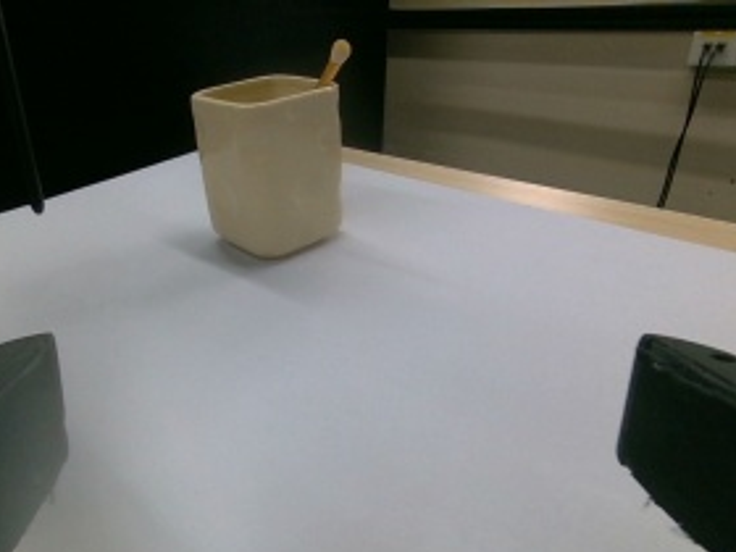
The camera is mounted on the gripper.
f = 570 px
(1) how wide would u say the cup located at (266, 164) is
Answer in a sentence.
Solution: The estimated width of the cup located at (266, 164) is 9.7 centimeters.
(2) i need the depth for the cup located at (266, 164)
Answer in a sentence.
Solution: From the lens, the cup located at (266, 164) is about 37.0 centimeters away.
